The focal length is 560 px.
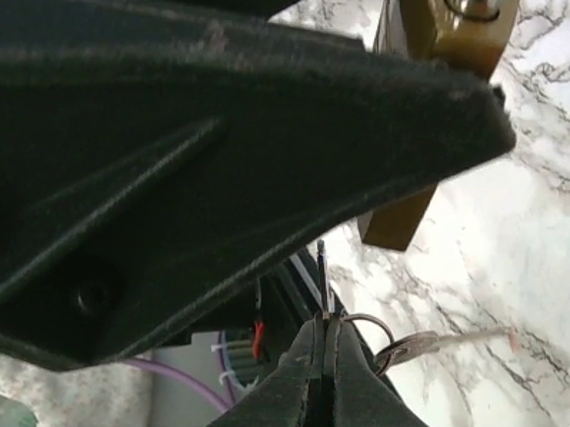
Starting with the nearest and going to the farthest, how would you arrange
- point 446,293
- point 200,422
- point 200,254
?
1. point 200,254
2. point 446,293
3. point 200,422

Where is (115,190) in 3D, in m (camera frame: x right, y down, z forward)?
(-0.022, -0.003, 0.077)

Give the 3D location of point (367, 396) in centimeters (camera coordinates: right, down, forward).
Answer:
(1.4, 3.0, 8.9)

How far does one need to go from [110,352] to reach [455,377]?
0.242 m

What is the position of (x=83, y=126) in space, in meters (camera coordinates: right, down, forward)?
(-0.024, -0.010, 0.072)

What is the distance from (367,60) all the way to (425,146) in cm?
1.3

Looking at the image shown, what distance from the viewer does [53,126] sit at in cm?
7.2

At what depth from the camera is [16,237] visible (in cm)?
8.8

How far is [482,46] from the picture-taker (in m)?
0.066

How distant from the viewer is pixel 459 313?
294 mm

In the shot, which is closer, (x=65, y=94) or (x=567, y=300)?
(x=65, y=94)

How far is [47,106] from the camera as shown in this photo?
70 millimetres

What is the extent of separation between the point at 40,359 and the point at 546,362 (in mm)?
225

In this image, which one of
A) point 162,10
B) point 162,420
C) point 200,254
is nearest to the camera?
point 162,10

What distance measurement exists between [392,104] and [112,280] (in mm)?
59

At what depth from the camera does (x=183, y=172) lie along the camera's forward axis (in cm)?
7.8

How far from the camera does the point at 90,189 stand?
0.080m

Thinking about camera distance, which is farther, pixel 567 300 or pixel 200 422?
pixel 200 422

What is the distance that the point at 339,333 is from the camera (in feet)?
0.426

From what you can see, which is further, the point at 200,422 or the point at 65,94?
the point at 200,422

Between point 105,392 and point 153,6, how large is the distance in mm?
746

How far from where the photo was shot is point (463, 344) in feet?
0.955
